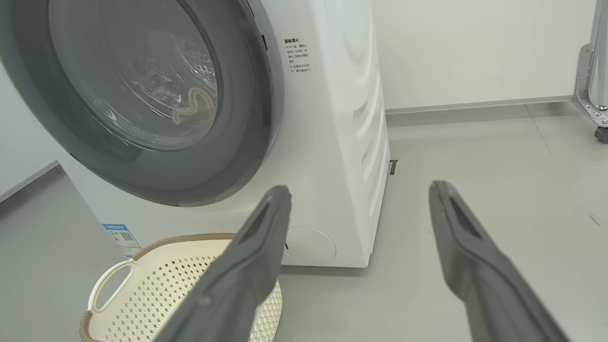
please estimate depth for the spot at pixel (226, 234) Answer: Approximately 70.5 cm.
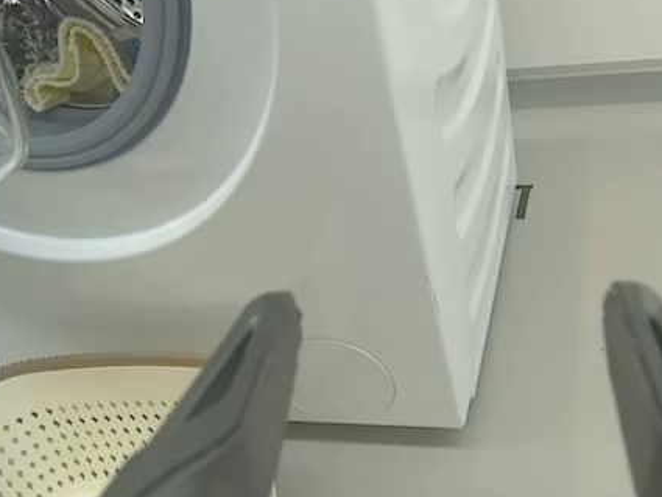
please estimate depth for the spot at pixel (158, 106) Answer: Approximately 57.7 cm.
